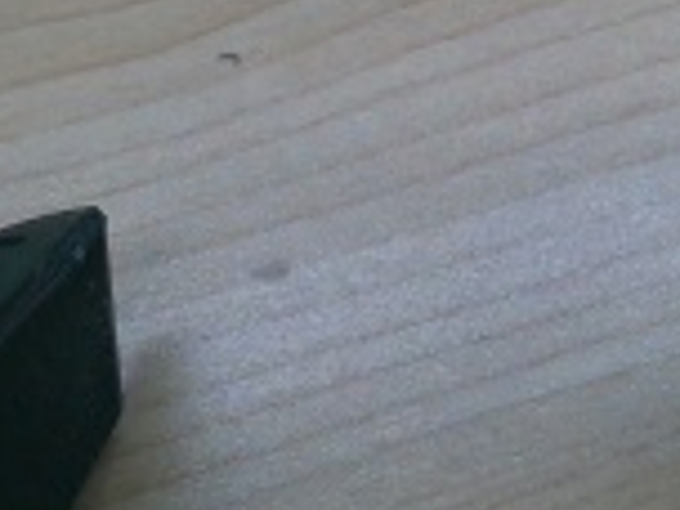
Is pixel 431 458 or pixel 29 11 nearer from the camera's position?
pixel 431 458

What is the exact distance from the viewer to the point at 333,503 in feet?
0.324

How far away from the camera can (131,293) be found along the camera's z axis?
110mm

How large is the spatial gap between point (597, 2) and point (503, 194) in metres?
0.032

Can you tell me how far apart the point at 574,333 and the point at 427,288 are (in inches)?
0.66

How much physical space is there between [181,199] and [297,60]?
2.4cm

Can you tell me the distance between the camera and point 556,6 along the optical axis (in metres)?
0.125

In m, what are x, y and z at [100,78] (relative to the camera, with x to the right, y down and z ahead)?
(-0.030, -0.022, 0.123)

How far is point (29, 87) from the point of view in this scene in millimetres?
123

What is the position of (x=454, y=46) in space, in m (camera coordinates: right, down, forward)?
(0.015, -0.027, 0.123)

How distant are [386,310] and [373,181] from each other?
1.7cm

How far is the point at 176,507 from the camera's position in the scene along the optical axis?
0.100 meters

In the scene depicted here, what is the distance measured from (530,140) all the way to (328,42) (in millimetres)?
29

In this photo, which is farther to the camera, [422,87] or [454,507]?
[422,87]

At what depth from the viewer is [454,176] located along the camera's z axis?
0.115 m

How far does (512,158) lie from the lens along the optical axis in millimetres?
115

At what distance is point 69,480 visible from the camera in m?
0.082

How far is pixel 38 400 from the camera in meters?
0.076

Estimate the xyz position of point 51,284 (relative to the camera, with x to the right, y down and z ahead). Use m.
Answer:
(-0.023, 0.002, 0.078)

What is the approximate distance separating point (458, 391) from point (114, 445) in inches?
1.43
